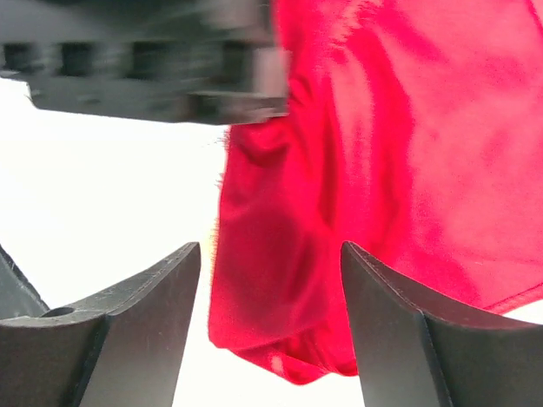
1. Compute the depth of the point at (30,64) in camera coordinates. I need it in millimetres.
The z-distance from the camera to the point at (30,64) is 83 mm.
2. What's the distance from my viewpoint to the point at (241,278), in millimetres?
The depth of the point at (241,278) is 171 mm.
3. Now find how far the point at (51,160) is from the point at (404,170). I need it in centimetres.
The point at (51,160) lies at a distance from the point at (404,170) of about 19 cm.
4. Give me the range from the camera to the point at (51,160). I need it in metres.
Along the camera's viewing axis, the point at (51,160) is 0.19 m out.
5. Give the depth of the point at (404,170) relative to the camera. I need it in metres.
The distance from the camera to the point at (404,170) is 0.17 m.
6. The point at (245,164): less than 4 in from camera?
no
